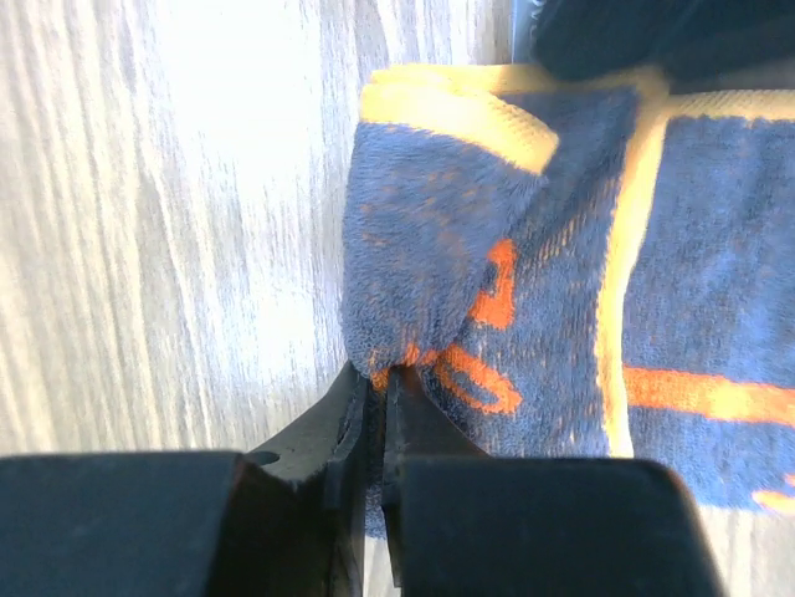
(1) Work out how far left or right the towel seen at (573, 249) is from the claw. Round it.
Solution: 5 centimetres to the right, more or less.
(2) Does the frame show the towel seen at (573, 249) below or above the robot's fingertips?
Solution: The towel seen at (573, 249) appears above the robot's fingertips in the frame.
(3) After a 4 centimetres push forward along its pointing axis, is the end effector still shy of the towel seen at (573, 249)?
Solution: nope
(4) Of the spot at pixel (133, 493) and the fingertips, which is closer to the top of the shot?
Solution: The fingertips are nearer the top of the shot than the spot at pixel (133, 493).
